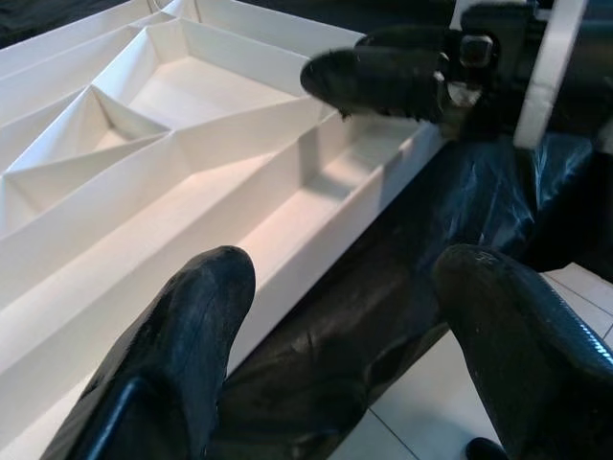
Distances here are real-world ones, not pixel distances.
Pixel (199,371) and pixel (205,42) are 29.7 cm apart.
The camera is separated from pixel (329,175) by 22.4 cm.
The range from the camera to pixel (254,52) is 27.5 cm.
The photo places pixel (32,295) at a depth of 17.8 cm.
Pixel (199,371) appears at a camera distance of 6.7 cm.
The distance between the lens and pixel (412,76) is 16.1 cm.
Pixel (545,395) lies at roughly 6.2 cm from the camera.
